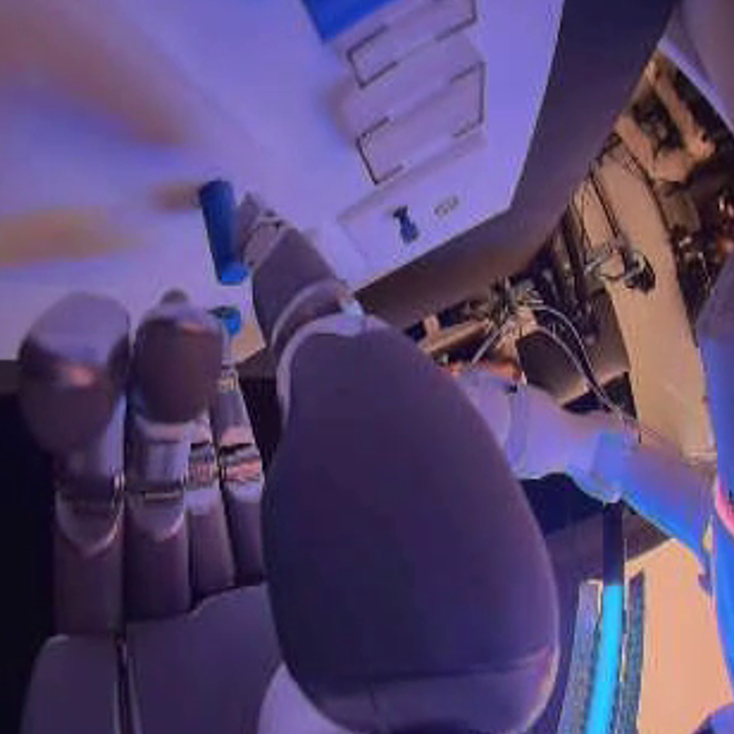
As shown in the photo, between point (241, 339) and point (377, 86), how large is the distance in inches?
11.10

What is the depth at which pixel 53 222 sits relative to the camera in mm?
89

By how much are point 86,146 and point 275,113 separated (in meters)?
0.08

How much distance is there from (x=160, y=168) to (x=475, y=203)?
0.907 ft

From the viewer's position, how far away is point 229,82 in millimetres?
97

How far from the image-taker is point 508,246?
1.662 ft

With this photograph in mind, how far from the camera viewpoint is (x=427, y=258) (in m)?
0.39

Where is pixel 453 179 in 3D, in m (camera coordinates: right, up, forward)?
(0.071, 0.114, 0.235)

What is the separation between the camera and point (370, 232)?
9.98 inches

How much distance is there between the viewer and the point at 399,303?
54.1 cm

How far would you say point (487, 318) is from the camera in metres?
1.64

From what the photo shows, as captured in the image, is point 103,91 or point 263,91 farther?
point 263,91

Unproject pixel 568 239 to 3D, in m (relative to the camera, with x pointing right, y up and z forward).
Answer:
(0.468, 0.232, 0.662)

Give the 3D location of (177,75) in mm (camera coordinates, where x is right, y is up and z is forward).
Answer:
(-60, 84, 81)

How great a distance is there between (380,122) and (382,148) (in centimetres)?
1.5

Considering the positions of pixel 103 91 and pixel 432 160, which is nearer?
pixel 103 91

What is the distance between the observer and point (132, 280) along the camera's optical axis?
0.505ft

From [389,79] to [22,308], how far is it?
0.696 feet

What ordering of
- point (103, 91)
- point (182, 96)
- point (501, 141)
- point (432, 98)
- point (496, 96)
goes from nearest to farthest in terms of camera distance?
point (103, 91) → point (182, 96) → point (432, 98) → point (496, 96) → point (501, 141)

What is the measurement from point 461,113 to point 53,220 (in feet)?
0.64

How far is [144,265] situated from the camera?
0.15m

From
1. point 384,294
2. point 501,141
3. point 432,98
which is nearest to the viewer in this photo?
point 432,98

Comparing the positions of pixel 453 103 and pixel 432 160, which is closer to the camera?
pixel 453 103
